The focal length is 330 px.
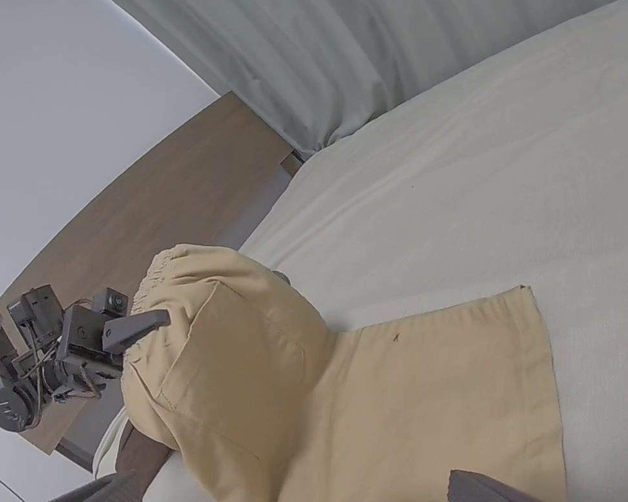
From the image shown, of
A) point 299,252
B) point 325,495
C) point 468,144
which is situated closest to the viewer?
point 325,495

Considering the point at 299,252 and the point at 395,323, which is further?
the point at 299,252

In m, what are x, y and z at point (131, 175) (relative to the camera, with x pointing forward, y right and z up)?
(1.070, -0.628, 0.280)

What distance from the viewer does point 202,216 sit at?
46.59 inches

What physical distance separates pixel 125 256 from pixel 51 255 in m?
0.234

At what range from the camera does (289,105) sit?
1403 millimetres

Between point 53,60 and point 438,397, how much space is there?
162.1cm

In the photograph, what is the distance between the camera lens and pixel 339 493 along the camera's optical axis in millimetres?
229

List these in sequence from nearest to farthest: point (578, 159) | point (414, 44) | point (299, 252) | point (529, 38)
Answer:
point (578, 159) → point (299, 252) → point (529, 38) → point (414, 44)

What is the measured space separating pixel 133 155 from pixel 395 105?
3.224 ft

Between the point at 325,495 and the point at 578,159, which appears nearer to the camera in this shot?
the point at 325,495

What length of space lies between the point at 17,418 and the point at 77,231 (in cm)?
81.6

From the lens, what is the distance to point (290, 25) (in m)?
1.146

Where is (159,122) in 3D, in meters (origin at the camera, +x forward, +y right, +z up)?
(1.231, -0.604, 0.529)

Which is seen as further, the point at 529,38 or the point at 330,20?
the point at 330,20

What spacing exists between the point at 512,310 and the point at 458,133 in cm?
48.8

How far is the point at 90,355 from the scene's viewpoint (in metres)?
0.252

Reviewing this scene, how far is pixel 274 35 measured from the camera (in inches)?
47.01

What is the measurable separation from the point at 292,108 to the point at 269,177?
0.317 metres

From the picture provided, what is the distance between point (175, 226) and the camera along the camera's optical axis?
3.638ft

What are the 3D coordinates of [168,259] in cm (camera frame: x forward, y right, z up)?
(29.7, -13.6, -0.6)

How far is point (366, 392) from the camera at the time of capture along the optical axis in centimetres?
29.1

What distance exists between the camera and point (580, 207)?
0.278 meters
